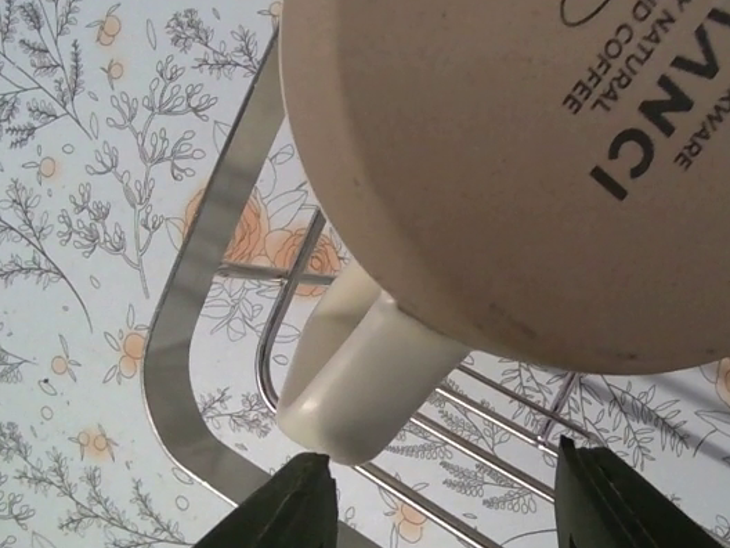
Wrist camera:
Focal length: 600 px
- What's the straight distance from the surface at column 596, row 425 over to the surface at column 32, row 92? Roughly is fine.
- ~285 mm
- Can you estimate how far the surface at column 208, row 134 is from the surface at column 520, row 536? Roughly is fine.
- ~201 mm
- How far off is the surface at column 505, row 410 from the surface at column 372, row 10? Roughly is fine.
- ~171 mm
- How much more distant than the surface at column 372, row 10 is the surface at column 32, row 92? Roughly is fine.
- ~226 mm
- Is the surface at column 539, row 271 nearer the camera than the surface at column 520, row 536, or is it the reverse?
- the surface at column 539, row 271
